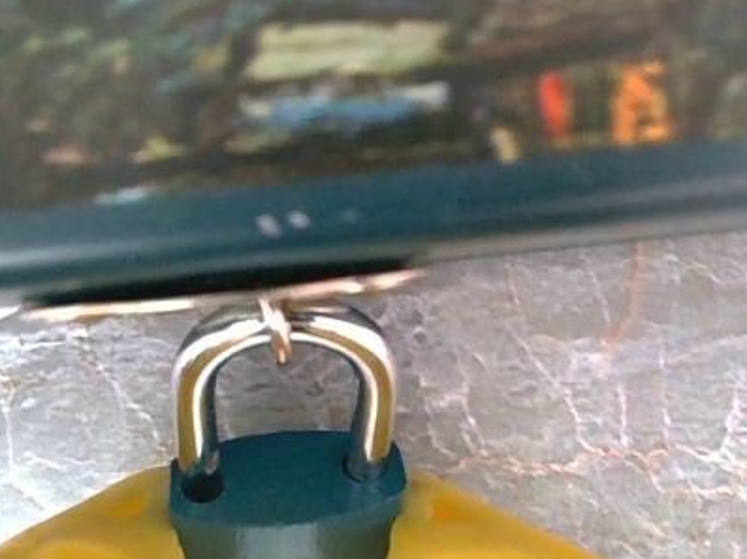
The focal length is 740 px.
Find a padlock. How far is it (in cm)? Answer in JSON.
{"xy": [281, 514], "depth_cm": 7.5}
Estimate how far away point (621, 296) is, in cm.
10.4
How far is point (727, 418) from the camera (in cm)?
10.2
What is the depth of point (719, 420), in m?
0.102
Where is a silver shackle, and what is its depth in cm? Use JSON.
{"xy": [332, 326], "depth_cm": 7.4}
